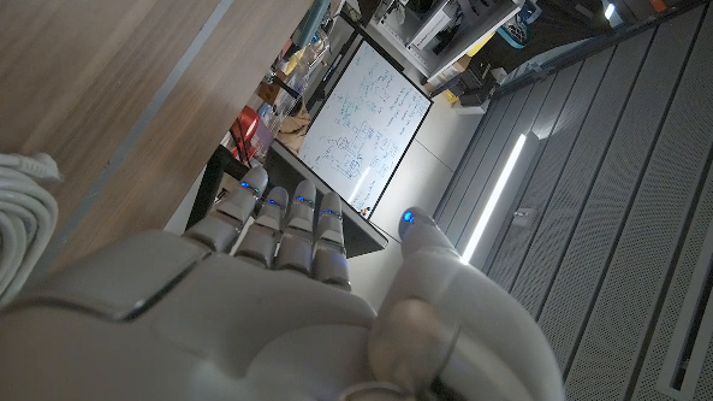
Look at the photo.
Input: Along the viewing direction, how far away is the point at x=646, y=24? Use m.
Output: 1.878 metres.
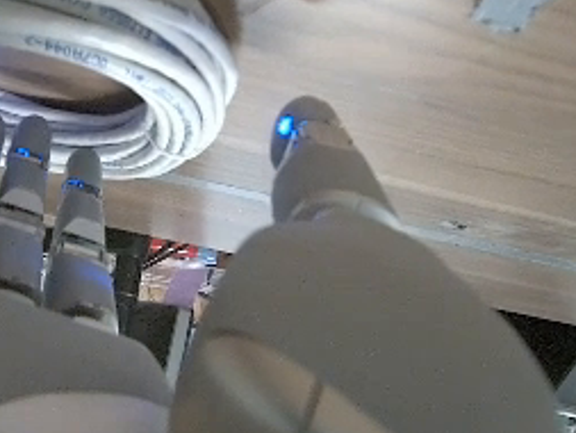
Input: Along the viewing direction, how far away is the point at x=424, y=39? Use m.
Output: 0.159 metres.
